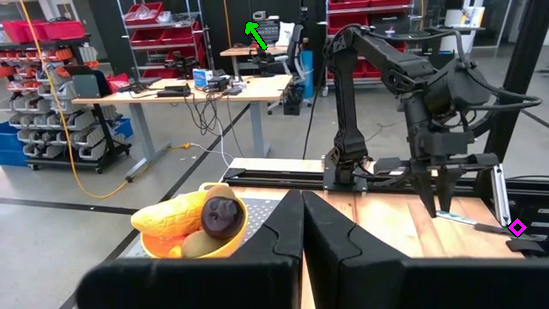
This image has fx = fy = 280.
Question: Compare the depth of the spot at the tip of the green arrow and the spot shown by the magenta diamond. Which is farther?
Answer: spot at the tip of the green arrow

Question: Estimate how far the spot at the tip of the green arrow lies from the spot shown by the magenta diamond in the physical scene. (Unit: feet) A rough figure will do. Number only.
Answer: 16

